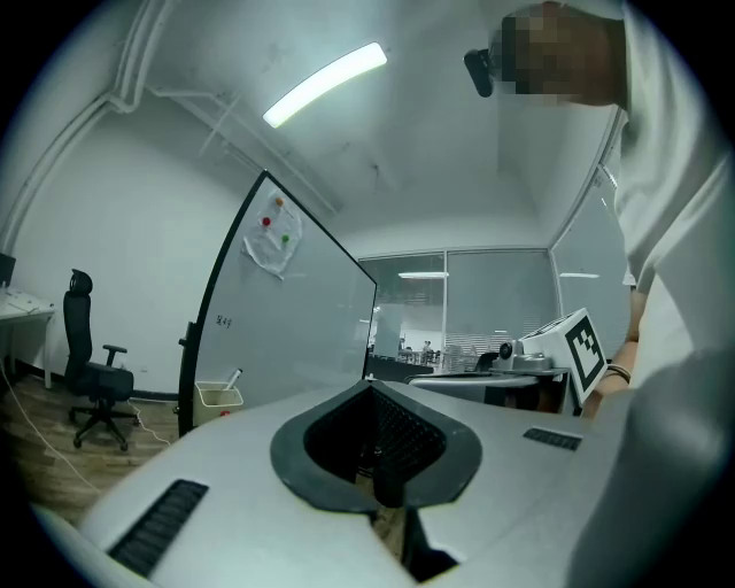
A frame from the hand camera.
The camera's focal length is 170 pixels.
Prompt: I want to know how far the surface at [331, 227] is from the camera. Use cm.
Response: around 303.8 cm

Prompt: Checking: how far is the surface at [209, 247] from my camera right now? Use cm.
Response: around 166.1 cm

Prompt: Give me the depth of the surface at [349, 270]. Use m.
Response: around 1.120 m

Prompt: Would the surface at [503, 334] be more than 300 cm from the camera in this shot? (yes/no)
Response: no

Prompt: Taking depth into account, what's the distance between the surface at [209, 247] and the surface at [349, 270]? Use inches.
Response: around 77.0 in

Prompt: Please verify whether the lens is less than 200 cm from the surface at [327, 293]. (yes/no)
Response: yes

